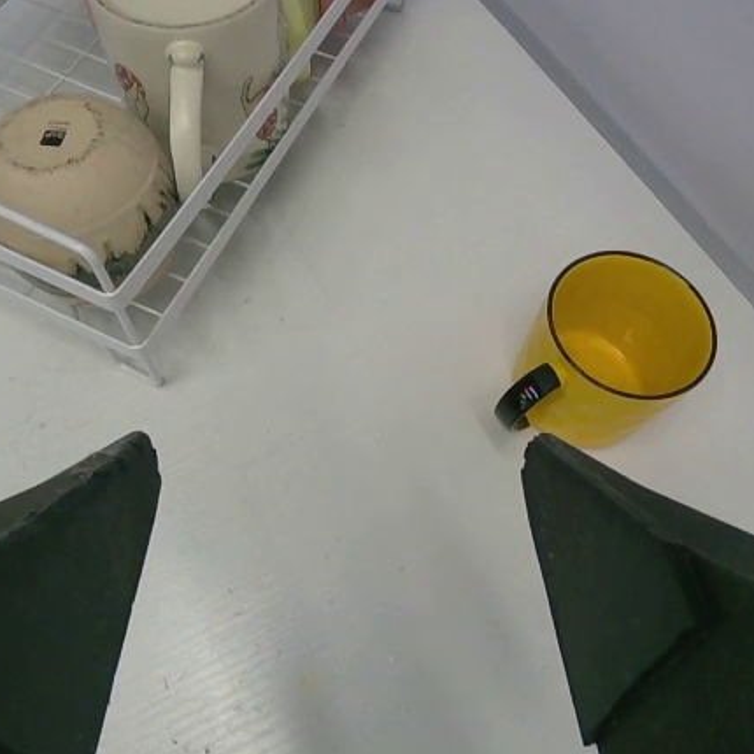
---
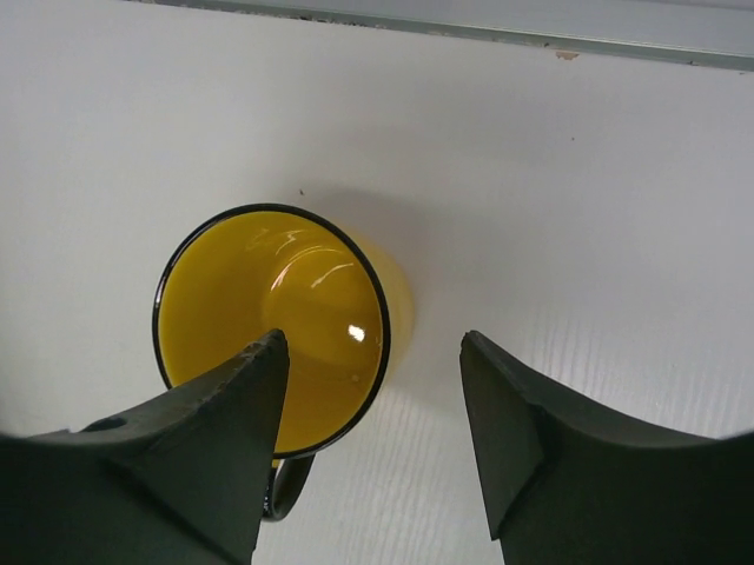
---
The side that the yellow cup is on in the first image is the right.
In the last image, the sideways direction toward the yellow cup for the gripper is left.
